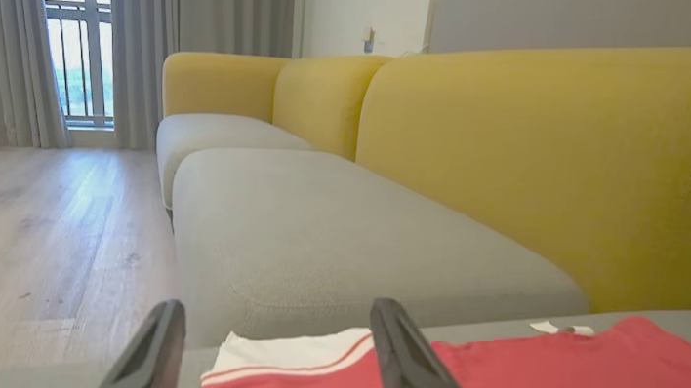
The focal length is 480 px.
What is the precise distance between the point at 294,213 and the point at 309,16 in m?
2.66

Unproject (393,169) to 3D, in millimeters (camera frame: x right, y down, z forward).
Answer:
(135, -67, 1447)

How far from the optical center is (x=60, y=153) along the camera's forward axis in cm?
296.1

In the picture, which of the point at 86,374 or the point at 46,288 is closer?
the point at 86,374

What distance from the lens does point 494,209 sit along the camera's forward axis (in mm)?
1025

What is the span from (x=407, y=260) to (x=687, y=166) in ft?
1.28

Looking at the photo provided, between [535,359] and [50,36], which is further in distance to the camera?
[50,36]

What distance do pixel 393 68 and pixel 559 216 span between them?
0.85m

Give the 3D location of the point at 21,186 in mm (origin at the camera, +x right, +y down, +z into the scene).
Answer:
(-1564, -54, 2152)

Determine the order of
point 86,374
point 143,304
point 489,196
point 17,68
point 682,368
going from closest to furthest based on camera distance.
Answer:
point 86,374, point 682,368, point 489,196, point 143,304, point 17,68

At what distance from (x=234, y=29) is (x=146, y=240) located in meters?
2.24

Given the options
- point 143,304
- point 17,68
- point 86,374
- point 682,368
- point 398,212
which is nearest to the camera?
point 86,374

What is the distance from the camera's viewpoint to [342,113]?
5.919ft

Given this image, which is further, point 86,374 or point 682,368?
point 682,368

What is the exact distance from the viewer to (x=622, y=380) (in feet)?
1.30

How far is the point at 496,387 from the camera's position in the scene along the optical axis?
362 mm

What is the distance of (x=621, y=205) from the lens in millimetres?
772

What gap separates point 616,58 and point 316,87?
1330mm

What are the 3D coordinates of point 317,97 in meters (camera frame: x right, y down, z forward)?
(-0.121, -0.388, 2.060)

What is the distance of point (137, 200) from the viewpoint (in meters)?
2.08

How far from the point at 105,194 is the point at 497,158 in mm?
1789

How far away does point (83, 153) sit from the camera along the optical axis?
9.926ft

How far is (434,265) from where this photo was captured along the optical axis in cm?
69.3
